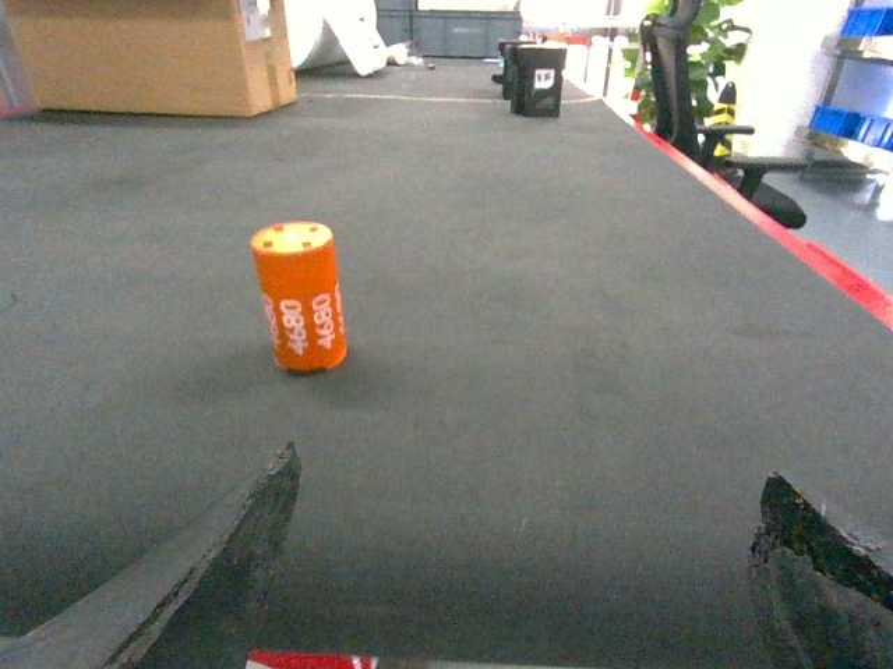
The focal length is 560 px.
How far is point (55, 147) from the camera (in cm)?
86.9
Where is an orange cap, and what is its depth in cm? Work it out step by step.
Position in the image: (300, 296)
Endpoints: (287, 222), (317, 370)
Size in pixels = sqrt((317 - 287)^2 + (370 - 222)^2) = 151 px
Physical size: about 8.8 cm
Depth = focal length * physical size / size in pixels = 560 * 8.8 / 151 = 32.6 cm
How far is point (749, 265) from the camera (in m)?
0.506
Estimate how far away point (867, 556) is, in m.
0.073
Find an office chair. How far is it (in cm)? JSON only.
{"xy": [674, 84], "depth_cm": 175.1}
